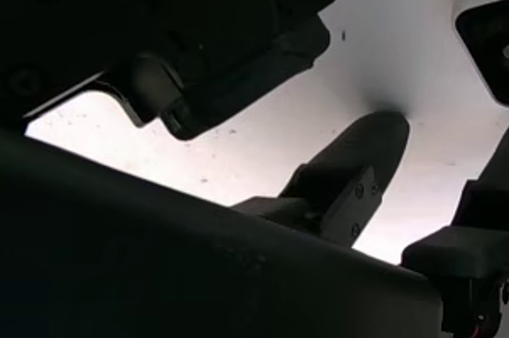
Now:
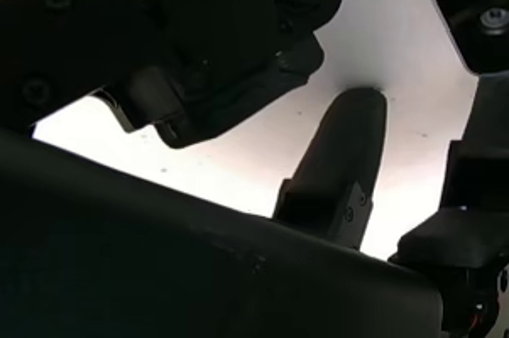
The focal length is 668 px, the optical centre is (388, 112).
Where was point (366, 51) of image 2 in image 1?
[393, 76]
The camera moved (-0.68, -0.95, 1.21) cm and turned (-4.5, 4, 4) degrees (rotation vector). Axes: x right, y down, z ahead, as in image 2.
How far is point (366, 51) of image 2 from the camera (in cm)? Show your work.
Same point in image 1: (393, 76)
Lens distortion: small
Corrected for the turn = (393, 76) rotated by (4.5, -4, -4) degrees = (342, 24)
Parallax in y = 24 - 51 = -27 px
Pixels from centre = 24 - 112 = -88 px
Depth = (focal length * move down - pixels from centre * move ahead) / parallax = (668 * (-0.95) - (-88) * 1.21) / (-27) = (-634.6 - (-106.48)) / (-27) = -528.12 / (-27) = 19.6 cm
